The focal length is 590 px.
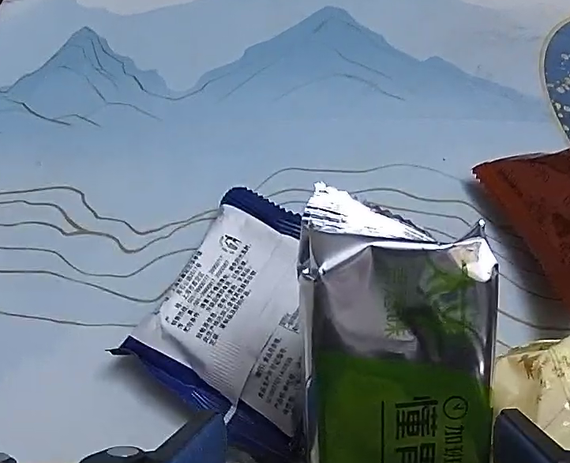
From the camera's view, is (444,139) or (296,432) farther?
(444,139)

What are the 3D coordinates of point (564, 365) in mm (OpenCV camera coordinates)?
(80, 38, 155)

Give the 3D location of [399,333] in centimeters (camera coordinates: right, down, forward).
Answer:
(2.5, 2.2, 12.6)

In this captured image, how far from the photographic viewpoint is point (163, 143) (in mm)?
250

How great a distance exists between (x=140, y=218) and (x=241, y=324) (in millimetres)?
71

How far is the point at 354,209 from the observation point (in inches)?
5.27

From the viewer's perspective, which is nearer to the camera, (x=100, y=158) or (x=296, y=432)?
(x=296, y=432)

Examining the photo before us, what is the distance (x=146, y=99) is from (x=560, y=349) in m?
0.204

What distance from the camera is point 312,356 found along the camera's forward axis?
131mm

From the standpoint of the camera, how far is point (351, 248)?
4.97 inches

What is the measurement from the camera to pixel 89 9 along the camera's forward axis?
1.006 ft

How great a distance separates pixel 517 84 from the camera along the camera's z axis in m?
0.291

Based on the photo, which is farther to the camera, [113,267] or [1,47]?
[1,47]

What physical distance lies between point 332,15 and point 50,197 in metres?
0.179

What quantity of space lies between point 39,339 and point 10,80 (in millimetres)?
147

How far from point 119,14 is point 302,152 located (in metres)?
0.143

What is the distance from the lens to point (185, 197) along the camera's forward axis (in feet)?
0.768

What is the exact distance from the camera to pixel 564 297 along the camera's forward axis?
0.196 meters

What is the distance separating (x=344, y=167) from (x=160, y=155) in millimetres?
78

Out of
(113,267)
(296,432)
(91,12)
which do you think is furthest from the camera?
(91,12)

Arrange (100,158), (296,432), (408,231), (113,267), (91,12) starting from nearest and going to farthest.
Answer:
(408,231) → (296,432) → (113,267) → (100,158) → (91,12)

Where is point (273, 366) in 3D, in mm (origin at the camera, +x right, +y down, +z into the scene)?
(-4, 40, 176)

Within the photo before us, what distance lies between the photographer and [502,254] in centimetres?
22.7
